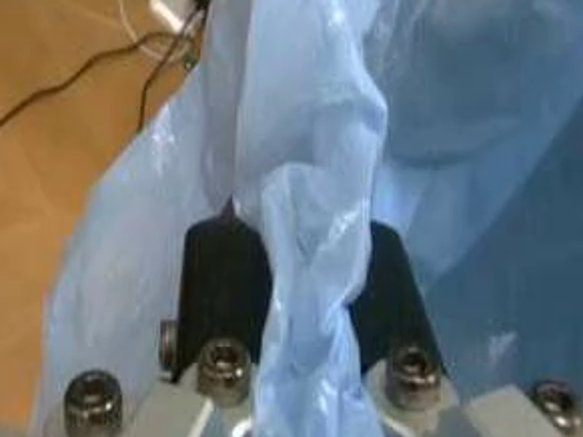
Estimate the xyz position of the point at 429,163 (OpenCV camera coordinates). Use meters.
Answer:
(0.038, -0.012, 0.187)

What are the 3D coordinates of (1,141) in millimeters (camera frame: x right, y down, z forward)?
(-496, -98, 1066)

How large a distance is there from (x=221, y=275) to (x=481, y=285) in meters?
0.13

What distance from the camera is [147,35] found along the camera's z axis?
132.7cm

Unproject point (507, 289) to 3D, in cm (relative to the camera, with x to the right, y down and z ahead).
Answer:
(6.8, 1.7, 21.2)

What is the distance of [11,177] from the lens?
104.1 cm

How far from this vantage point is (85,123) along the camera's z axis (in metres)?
1.15

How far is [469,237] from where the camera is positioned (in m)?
0.20

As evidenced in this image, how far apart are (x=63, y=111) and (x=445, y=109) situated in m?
1.08

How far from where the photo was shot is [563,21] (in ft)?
0.54

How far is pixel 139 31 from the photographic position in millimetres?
1320

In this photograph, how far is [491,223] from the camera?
0.661ft

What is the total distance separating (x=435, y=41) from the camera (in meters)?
0.16

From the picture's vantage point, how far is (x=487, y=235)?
8.04 inches
